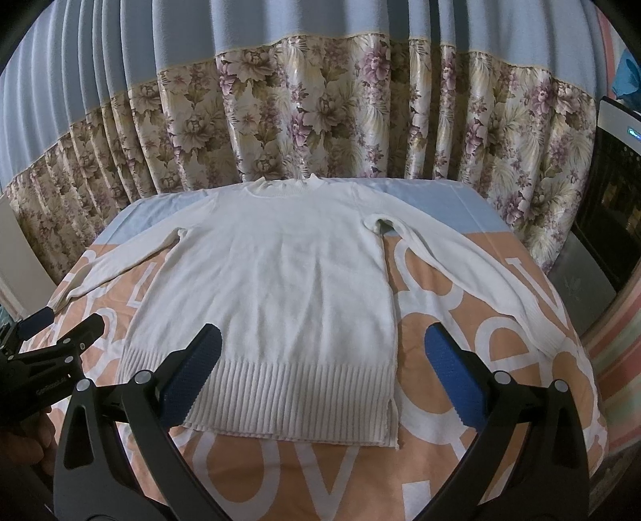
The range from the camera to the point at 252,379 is 23 centimeters.
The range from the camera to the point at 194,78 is 58 centimeters.
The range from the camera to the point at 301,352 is 25 centimeters.
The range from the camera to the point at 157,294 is 33 centimeters.
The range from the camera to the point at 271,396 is 22 centimeters.
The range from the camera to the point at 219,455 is 17 centimeters.
